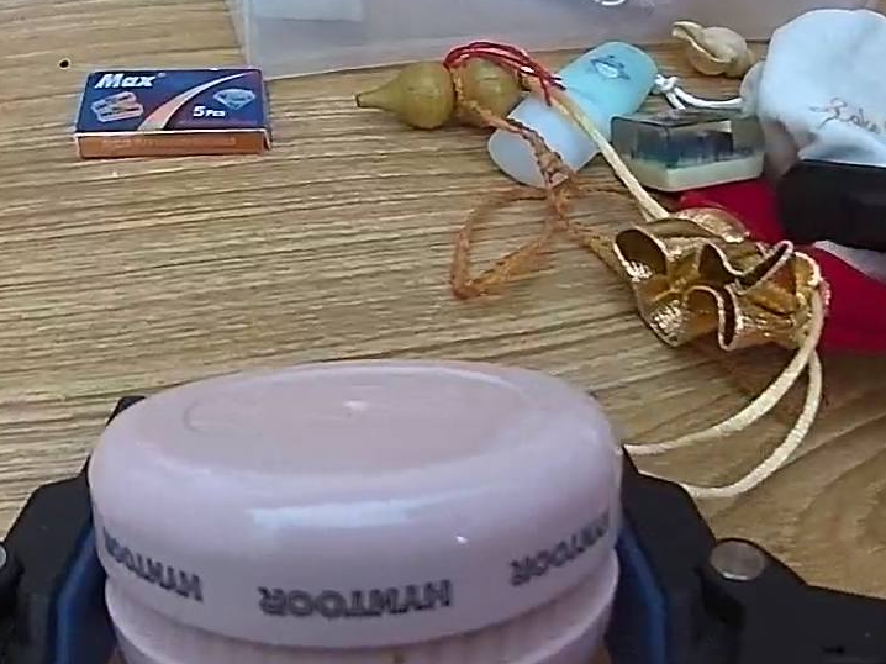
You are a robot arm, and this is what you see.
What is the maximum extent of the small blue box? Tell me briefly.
Maybe 4.7 cm.
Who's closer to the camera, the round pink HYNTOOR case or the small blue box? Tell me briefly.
The round pink HYNTOOR case, it seems.
